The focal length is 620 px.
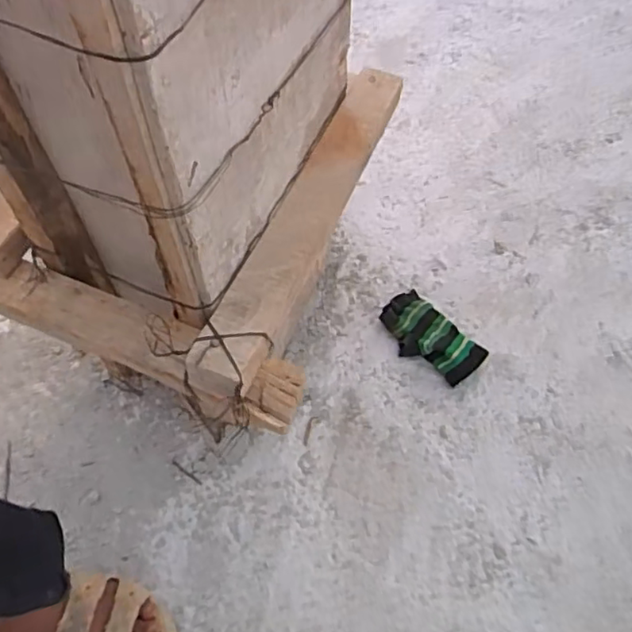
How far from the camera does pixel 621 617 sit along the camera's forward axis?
2.337ft

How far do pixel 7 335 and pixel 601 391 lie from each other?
0.89 metres

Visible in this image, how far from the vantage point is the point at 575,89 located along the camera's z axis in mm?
1222

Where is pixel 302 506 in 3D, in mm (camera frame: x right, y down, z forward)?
(-17, 243, 785)

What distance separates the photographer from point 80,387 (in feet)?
2.92

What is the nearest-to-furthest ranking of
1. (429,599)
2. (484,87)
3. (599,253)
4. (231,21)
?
1. (231,21)
2. (429,599)
3. (599,253)
4. (484,87)

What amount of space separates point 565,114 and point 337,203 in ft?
2.44

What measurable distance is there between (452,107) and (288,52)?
29.18 inches

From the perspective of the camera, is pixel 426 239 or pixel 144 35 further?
pixel 426 239

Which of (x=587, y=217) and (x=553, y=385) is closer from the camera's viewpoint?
(x=553, y=385)

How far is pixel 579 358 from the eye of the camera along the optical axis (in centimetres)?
89.9

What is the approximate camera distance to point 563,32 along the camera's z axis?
1326 mm

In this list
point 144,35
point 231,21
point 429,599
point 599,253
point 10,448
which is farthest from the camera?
point 599,253

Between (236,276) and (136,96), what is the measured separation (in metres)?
0.25

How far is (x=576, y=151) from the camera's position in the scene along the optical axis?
1.12m

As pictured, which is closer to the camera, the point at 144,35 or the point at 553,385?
the point at 144,35

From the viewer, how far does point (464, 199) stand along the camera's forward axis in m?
1.06

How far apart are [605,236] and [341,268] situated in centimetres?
44.1

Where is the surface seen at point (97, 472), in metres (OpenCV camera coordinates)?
(-0.292, 0.209, 0.823)

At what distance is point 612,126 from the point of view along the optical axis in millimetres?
1153

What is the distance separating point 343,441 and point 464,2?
42.09 inches

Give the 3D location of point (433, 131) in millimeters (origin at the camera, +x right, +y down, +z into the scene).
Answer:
(220, -346, 1158)

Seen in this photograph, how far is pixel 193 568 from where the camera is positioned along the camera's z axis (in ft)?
2.46
